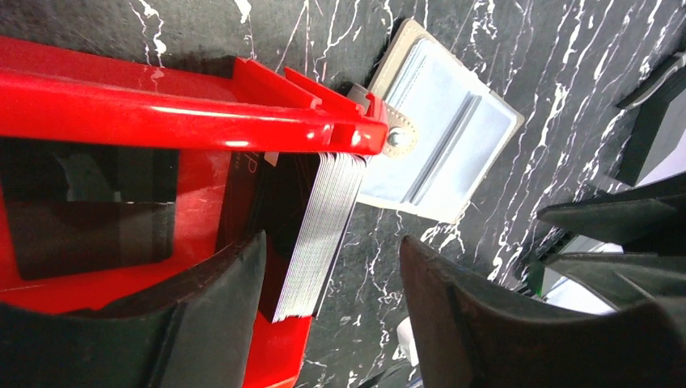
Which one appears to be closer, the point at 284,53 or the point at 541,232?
the point at 284,53

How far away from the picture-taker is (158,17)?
0.405 feet

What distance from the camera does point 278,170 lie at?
133mm

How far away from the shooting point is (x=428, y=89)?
0.20 metres

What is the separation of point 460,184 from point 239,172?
0.18m

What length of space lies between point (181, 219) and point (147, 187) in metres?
0.02

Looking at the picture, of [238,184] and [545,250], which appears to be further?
[545,250]

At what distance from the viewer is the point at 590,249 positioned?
1.701 feet

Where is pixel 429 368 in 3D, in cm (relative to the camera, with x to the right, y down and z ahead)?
(2.8, 5.2, 10.5)

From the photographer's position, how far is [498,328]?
0.06 m

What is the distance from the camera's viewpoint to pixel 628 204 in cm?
23.3

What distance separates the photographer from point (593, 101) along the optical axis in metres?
0.35

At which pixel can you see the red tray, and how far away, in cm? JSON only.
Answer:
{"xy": [162, 109], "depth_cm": 6.8}

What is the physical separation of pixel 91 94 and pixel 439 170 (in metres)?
0.21

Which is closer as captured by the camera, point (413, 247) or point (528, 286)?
point (413, 247)

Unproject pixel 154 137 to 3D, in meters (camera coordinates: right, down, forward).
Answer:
(-0.037, -0.012, 0.070)

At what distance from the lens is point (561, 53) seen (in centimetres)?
27.3

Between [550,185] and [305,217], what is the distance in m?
0.38
